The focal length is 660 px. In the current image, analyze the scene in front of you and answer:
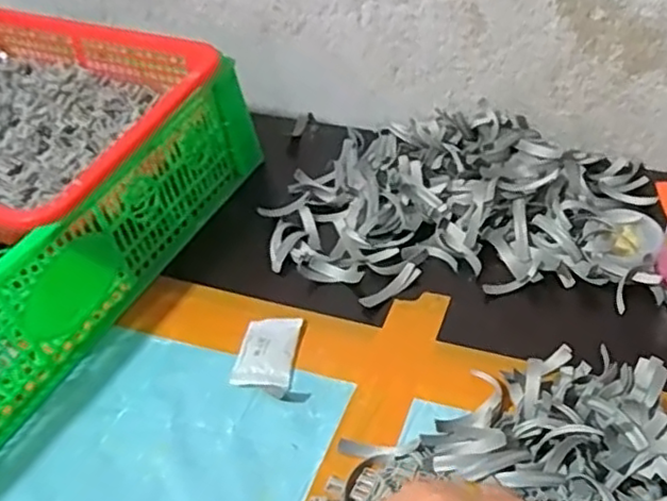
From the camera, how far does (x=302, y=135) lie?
720 mm

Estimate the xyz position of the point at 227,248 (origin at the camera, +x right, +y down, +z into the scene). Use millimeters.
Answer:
(-83, 3, 590)

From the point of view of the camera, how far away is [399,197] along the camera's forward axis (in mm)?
592

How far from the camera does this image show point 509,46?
596mm

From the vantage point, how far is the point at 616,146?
0.60 m

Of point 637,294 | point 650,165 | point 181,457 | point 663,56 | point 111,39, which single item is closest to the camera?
point 181,457

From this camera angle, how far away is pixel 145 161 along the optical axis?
1.845 feet

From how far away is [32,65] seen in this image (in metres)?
0.69

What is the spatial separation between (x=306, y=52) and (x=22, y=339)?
1.194 feet

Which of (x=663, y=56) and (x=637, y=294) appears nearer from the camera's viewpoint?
(x=637, y=294)

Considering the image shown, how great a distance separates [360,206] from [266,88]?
7.62 inches

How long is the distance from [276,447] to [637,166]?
0.42 meters

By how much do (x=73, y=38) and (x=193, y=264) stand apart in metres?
0.24

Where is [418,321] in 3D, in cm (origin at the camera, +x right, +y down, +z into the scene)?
(6.6, 5.5, 50.1)

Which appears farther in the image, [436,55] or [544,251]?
[436,55]

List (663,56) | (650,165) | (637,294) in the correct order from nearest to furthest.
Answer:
(637,294), (663,56), (650,165)

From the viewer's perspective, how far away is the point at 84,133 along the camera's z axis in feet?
2.10

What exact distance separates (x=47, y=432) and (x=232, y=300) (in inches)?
6.15

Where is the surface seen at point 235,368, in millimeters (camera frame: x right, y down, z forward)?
(-65, 85, 482)

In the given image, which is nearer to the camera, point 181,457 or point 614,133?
point 181,457

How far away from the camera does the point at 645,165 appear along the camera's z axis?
59.7 centimetres

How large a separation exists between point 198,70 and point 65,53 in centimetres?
16.6

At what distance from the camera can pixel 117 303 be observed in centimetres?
56.2
